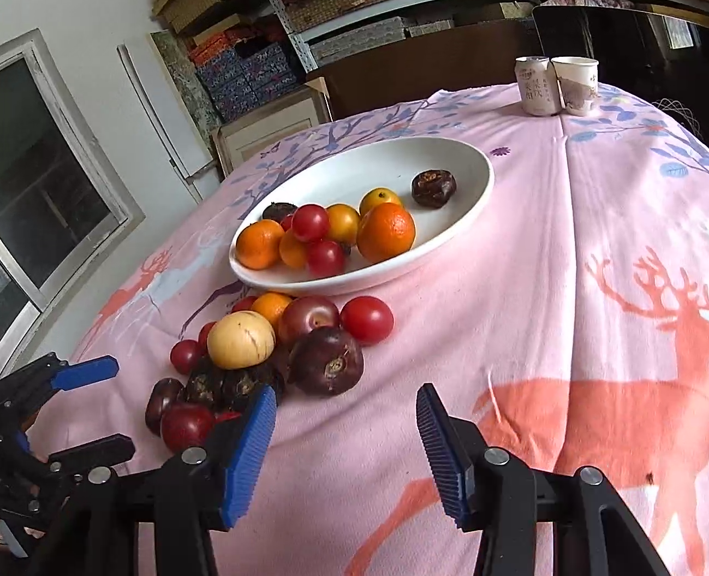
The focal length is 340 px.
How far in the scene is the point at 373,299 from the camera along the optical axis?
0.663 ft

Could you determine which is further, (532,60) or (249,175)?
(249,175)

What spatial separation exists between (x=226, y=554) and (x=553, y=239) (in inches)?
11.14

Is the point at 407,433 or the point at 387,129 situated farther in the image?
the point at 387,129

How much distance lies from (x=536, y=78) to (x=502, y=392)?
0.454m

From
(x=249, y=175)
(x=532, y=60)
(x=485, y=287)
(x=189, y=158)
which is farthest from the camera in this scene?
(x=189, y=158)

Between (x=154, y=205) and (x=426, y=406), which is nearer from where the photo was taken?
(x=426, y=406)

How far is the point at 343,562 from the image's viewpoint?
108mm

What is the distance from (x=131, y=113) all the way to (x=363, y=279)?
158.2 centimetres

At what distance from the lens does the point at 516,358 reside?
0.158 metres

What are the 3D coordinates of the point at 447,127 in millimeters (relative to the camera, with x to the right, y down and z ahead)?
(143, -247, 461)

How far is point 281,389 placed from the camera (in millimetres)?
194

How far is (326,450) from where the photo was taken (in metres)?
0.159

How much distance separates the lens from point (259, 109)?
1356 millimetres

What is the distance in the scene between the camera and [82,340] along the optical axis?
0.384 meters

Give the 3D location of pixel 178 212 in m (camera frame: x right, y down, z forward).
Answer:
(-0.829, -0.369, 1.411)

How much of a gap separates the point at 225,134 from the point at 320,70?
22.91 inches

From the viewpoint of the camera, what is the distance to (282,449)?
0.553 feet

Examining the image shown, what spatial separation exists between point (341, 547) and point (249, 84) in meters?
1.755

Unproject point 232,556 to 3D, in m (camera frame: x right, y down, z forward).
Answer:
(-0.060, 0.133, 0.119)

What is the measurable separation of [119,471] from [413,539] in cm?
22.1

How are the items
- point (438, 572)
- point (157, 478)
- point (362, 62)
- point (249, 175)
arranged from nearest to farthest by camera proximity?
point (157, 478), point (438, 572), point (249, 175), point (362, 62)

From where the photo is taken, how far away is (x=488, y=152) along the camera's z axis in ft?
1.153
